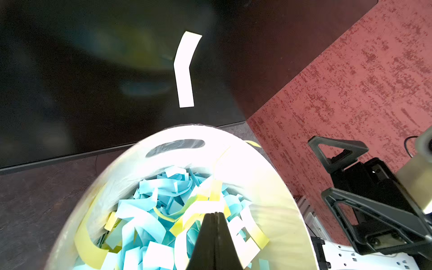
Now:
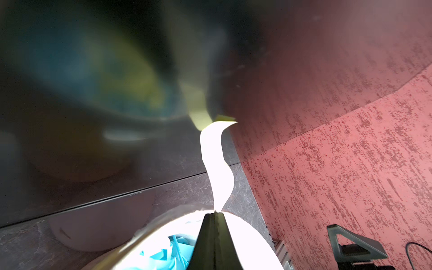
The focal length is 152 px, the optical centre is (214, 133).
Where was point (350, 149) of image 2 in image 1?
[358, 89]
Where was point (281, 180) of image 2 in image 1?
[294, 138]
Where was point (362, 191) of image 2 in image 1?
[376, 128]
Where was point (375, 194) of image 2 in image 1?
[390, 128]
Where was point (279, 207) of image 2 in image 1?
[296, 165]
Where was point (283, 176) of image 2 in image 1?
[295, 134]
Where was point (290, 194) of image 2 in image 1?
[304, 149]
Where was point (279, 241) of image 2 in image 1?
[301, 196]
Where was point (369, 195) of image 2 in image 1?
[383, 130]
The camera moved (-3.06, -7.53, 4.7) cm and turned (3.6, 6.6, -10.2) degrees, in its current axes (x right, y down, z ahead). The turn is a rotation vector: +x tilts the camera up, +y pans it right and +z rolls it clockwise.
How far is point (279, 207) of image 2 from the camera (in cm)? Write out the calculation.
In image 1: (296, 165)
Lens distortion: small, but non-square pixels can throw off triangulation
Depth by eye ≈ 69.6 cm
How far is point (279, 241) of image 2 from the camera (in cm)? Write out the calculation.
In image 1: (301, 196)
Lens distortion: small, but non-square pixels can throw off triangulation
Depth by eye ≈ 69.9 cm
